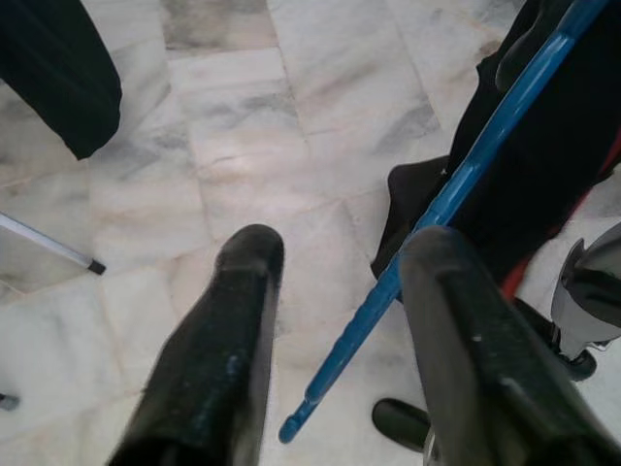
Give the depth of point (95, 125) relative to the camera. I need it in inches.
31.5 in
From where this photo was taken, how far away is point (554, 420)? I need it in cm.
7.5 cm
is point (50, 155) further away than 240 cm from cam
nope
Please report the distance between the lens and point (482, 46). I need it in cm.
104.1 cm
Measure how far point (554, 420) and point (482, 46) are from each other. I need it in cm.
118.4 cm
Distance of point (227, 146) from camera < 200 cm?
yep
